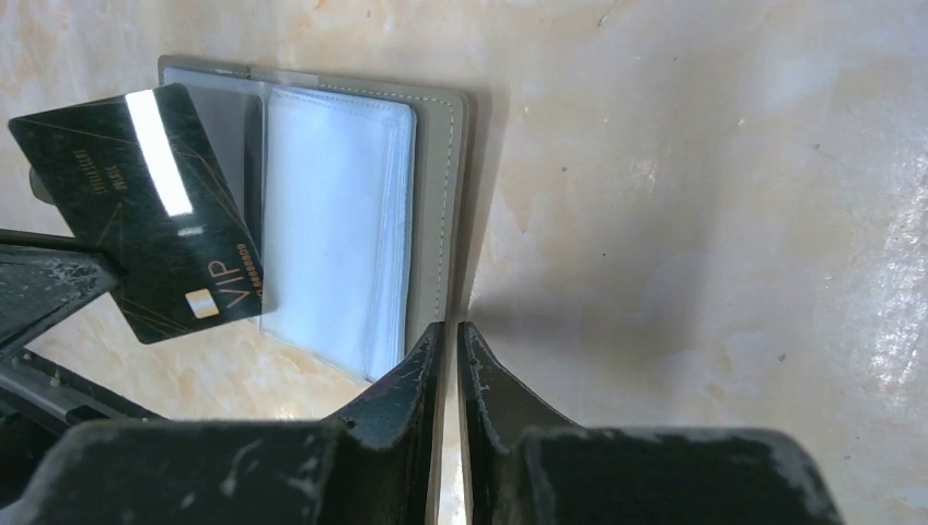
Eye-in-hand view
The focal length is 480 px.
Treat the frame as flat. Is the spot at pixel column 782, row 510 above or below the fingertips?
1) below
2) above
1) below
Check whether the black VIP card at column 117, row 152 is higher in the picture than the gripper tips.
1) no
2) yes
2) yes
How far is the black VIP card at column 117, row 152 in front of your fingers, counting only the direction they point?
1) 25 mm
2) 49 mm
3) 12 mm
2) 49 mm
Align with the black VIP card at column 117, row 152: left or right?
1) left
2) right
1) left
